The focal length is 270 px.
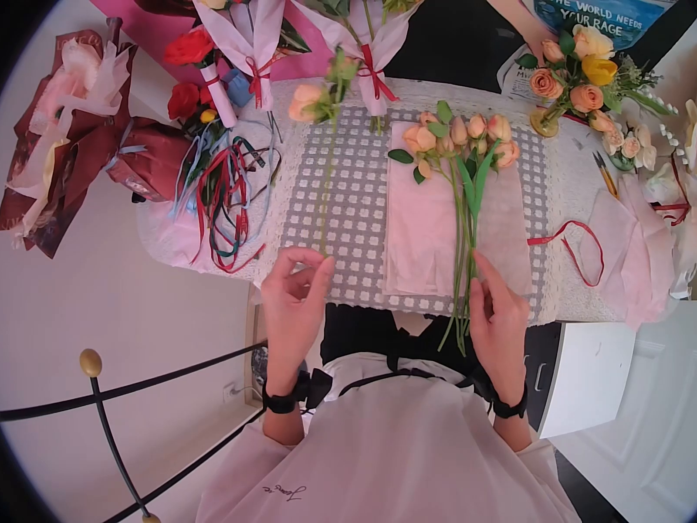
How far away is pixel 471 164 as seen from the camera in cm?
33.7

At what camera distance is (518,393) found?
0.870ft

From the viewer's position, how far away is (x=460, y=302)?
34.2 cm

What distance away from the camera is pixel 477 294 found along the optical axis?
30.3 centimetres

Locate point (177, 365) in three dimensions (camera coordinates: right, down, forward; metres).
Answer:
(-1.319, 0.774, 1.619)

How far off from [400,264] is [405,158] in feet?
0.514

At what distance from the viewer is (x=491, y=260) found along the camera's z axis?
1.086 feet

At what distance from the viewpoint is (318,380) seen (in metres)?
0.334

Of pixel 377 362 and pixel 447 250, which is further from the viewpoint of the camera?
pixel 377 362

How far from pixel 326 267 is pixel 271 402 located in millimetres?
193

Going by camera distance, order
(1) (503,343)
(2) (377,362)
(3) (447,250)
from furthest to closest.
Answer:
(2) (377,362) → (3) (447,250) → (1) (503,343)

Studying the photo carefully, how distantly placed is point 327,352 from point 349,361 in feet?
0.399

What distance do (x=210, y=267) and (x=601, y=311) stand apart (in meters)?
0.688

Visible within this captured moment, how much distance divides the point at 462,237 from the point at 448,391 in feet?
1.053

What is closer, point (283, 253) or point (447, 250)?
point (283, 253)

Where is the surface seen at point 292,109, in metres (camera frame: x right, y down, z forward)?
(-0.068, -0.174, 0.269)

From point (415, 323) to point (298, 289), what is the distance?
0.540m

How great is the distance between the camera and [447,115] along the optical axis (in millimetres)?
313

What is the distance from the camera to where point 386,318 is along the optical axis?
774mm

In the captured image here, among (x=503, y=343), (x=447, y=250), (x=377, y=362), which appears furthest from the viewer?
(x=377, y=362)

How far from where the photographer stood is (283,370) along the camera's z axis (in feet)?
0.939

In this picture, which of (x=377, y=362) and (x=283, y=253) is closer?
(x=283, y=253)

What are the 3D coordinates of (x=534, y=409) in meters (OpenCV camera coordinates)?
(0.626, 0.516, 0.648)
